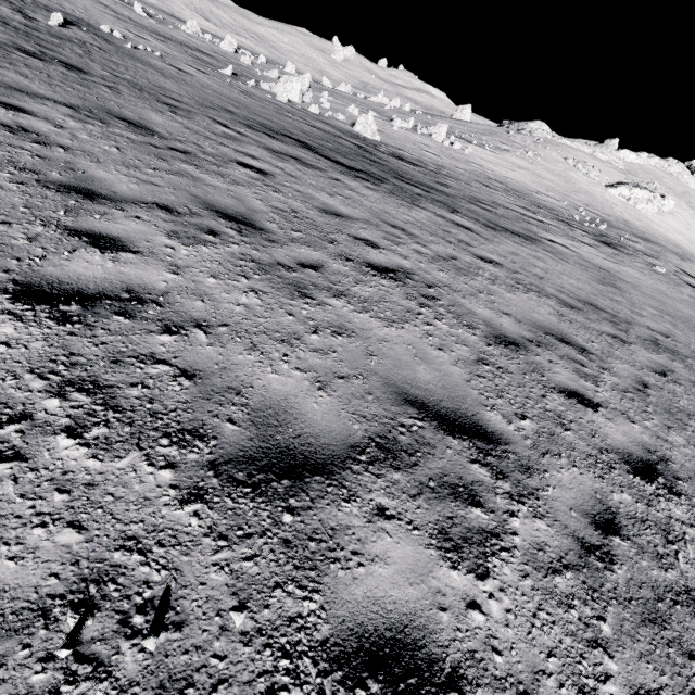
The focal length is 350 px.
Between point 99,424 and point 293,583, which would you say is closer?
point 293,583

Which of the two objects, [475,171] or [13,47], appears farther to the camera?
[475,171]

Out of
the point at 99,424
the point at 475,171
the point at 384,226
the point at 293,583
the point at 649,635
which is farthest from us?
the point at 475,171

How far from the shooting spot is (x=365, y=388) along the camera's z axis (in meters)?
3.14

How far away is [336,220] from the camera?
262 inches

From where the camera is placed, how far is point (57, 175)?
413cm

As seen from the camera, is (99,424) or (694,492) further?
(694,492)

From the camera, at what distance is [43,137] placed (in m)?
4.83

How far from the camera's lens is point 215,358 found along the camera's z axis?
9.06ft

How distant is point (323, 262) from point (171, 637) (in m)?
4.28

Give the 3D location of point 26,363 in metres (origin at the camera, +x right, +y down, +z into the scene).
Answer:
(-1.99, 0.10, 2.16)

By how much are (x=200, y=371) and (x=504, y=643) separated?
8.30ft

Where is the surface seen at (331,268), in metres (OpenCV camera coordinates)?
(-0.22, -1.11, 4.89)

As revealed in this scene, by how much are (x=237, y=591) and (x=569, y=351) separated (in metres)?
5.98

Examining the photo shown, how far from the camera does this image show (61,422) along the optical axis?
77.1 inches

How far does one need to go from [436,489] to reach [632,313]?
1102 cm

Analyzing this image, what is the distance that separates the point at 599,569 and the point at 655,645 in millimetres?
440

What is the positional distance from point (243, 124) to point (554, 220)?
1964 centimetres

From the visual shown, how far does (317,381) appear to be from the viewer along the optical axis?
9.78 feet

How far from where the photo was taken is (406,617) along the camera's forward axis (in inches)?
72.0

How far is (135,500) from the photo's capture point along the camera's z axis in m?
1.79

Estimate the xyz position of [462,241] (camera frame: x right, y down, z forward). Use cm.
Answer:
(303, -280, 920)

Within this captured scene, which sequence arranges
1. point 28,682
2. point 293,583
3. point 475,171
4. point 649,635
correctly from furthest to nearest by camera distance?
point 475,171, point 649,635, point 293,583, point 28,682
